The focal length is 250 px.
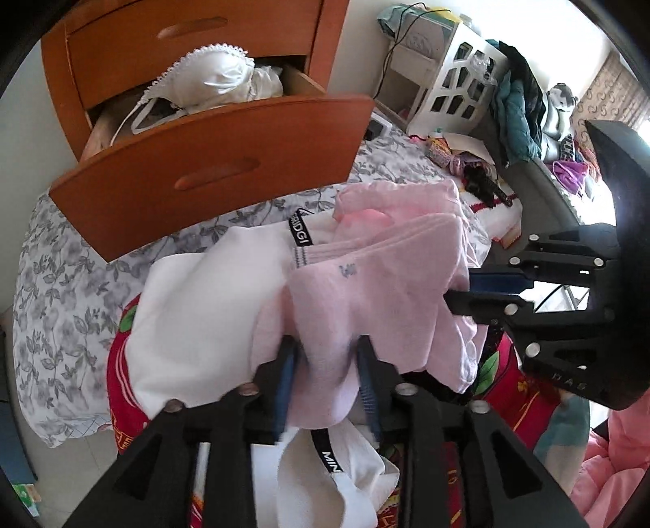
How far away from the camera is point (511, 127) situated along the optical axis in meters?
0.552

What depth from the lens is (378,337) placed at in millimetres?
128

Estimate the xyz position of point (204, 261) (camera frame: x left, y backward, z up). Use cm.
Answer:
(7.2, -13.7, 1.0)

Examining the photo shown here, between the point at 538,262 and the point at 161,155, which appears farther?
the point at 161,155

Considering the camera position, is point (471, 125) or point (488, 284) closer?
point (488, 284)

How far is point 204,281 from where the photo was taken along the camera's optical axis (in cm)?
12.1

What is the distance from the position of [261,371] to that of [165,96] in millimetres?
402

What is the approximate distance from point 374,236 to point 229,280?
0.086 m

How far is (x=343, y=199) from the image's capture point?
163mm

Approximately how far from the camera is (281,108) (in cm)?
20.7

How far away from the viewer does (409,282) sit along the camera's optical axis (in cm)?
12.8

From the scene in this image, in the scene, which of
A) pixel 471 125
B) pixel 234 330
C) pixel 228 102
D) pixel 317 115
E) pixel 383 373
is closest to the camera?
pixel 383 373

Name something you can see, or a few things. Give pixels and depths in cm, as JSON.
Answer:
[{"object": "open drawer", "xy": [211, 162], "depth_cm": 22.5}]

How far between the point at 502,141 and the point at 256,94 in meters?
0.818

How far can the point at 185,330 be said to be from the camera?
0.105 metres

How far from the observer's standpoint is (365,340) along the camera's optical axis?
0.362ft

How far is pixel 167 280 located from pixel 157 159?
0.141 metres

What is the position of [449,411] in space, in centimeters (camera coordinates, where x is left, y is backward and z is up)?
(-4.1, -6.6, -4.3)
